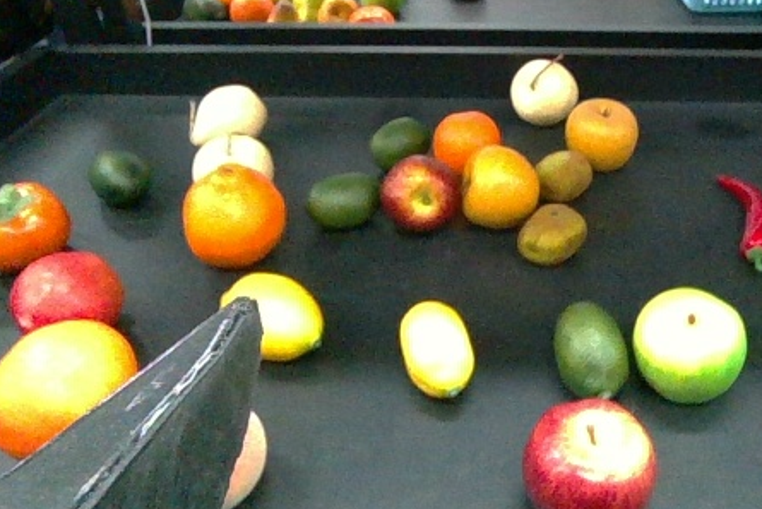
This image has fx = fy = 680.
[request] Need to align with the shiny red apple at pixel (589, 458): what's my horizontal and vertical correction, in centimetres?
[reply] For the TCP to aim directly at the shiny red apple at pixel (589, 458), the required in-plane correction is 6 cm to the right and 31 cm down.
[request] How far forward must the end effector still travel before its fingertips come level with the shiny red apple at pixel (589, 458), in centimetres?
[reply] Depth-wise, along the approach, the shiny red apple at pixel (589, 458) lies in front of the fingers by 21 cm.
